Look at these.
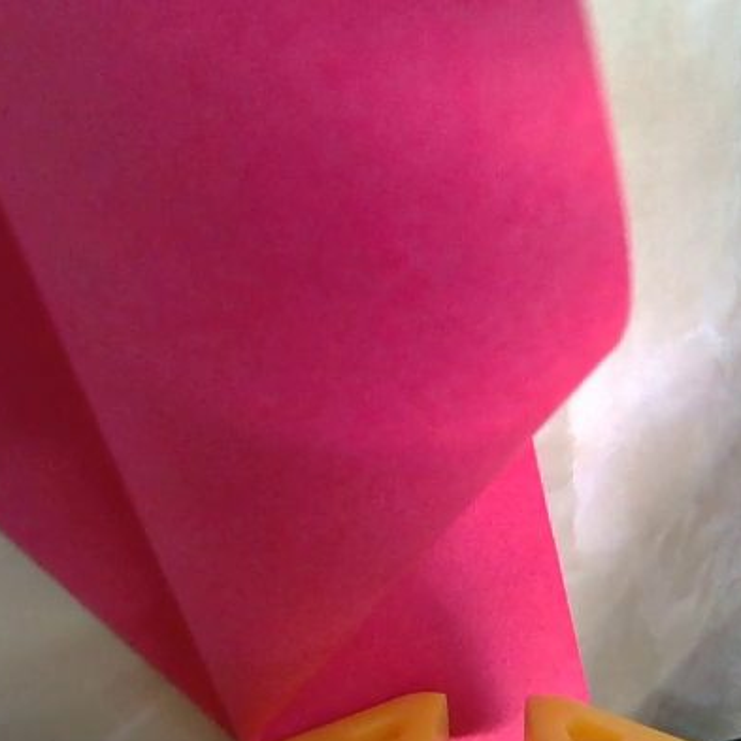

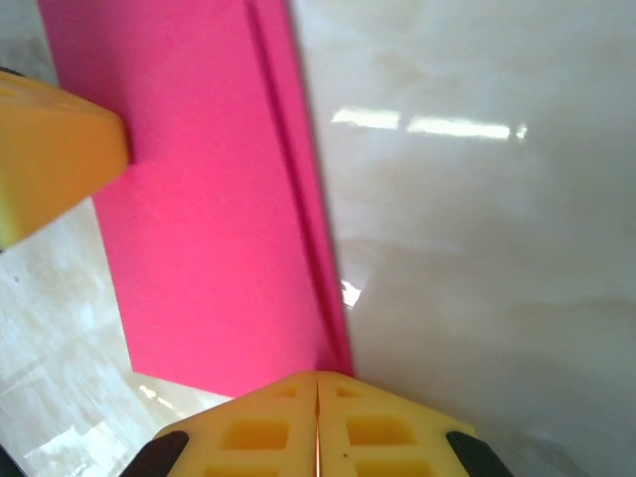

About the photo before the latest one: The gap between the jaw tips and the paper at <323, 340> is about 5.4 cm.
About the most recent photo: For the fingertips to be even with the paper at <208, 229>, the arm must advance 2.4 cm.
